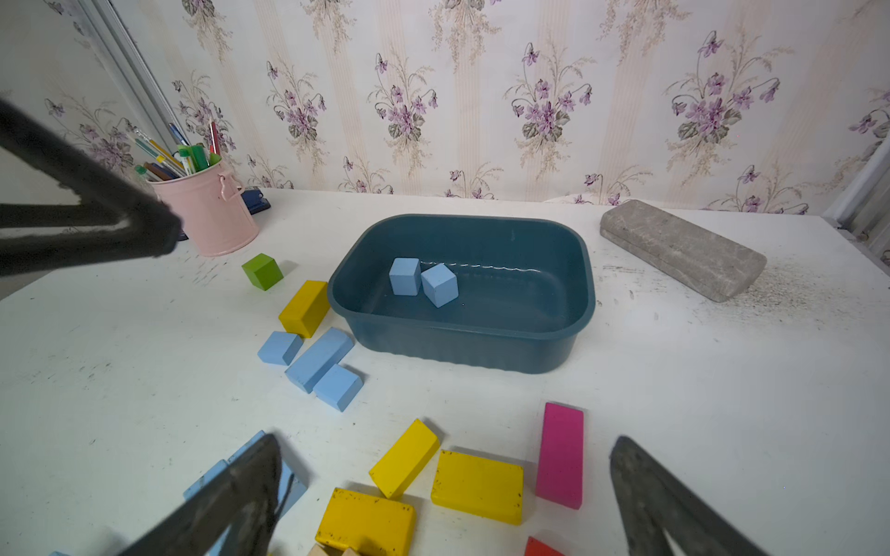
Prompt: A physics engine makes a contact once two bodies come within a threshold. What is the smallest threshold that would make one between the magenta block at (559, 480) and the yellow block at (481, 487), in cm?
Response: 1cm

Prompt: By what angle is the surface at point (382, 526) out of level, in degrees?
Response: 0°

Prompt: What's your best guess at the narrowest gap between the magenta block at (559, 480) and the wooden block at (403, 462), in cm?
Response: 7cm

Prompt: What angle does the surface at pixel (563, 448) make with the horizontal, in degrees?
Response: 4°

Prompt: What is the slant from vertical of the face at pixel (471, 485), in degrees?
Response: 87°

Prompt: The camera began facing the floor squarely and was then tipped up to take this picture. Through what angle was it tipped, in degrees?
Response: 51°

